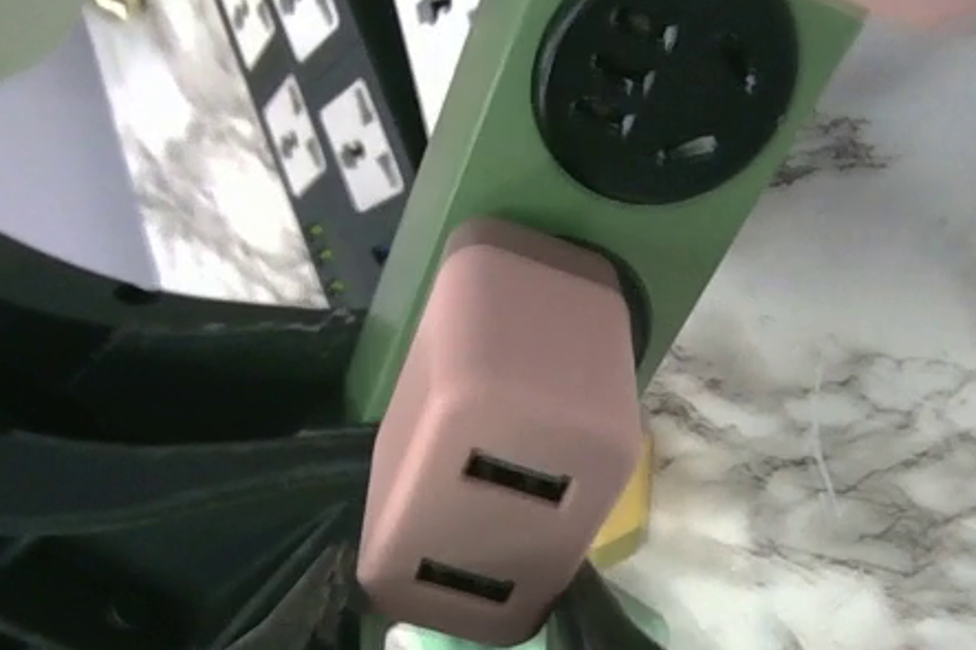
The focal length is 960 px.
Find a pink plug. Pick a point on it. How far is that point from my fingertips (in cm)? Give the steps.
Where the fingertips would meet: pixel (467, 565), depth ≈ 14.9 cm
Pink plug: pixel (505, 455), depth ≈ 10.8 cm
Forward = object depth - fingertip depth = 10.8 - 14.9 = -4.1 cm
Right of the fingertips ≈ 0.6 cm
Down from the fingertips ≈ -1.8 cm
Total distance = sqrt(forward^2 + right^2 + down^2) = sqrt((-4.1)^2 + 0.6^2 + (-1.8)^2) = 4.5 cm
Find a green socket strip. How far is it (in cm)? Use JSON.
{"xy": [492, 175], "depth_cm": 13.1}
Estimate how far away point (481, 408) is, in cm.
10.5
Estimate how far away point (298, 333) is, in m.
0.188
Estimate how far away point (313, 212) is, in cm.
34.9
